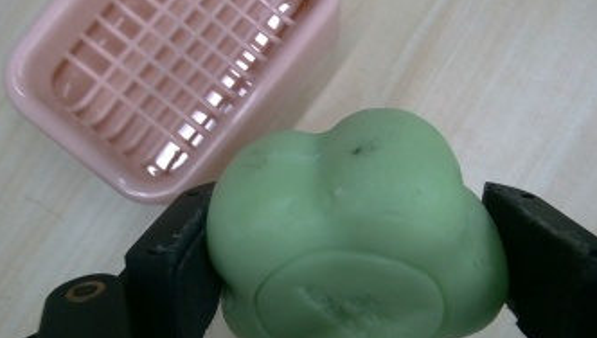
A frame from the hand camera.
Input: what's the real distance the point at column 515, row 281 to the point at column 85, row 297
Measure in centimetres. Answer in JSON.
Output: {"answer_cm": 8}
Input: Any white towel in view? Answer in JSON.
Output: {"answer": false}
Input: Locate the pink soap dish and estimate the distance from the camera (centimetres). Answer in JSON.
Output: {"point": [162, 67], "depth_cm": 17}
